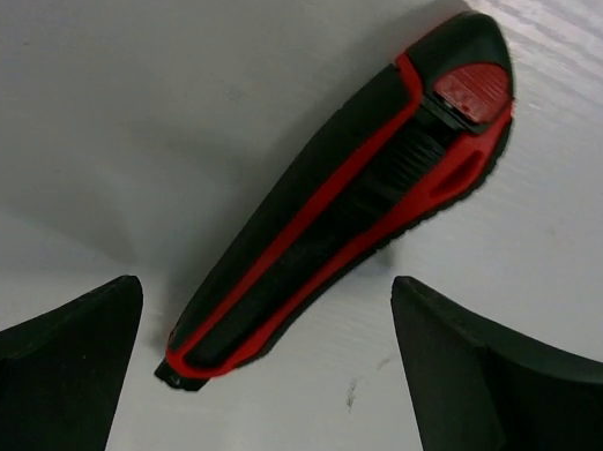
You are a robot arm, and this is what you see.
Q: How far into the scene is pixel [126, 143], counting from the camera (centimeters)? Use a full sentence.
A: Pixel [126, 143] has a depth from the camera of 12.9 centimeters.
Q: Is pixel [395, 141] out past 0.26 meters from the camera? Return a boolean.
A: false
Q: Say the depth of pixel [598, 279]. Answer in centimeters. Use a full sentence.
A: The distance from the camera to pixel [598, 279] is 16.6 centimeters.
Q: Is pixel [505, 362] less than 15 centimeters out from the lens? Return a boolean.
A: true
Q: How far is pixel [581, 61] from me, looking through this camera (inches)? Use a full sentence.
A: The distance from the camera to pixel [581, 61] is 4.7 inches.
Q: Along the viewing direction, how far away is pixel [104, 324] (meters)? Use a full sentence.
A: The z-distance from the camera to pixel [104, 324] is 0.117 meters.
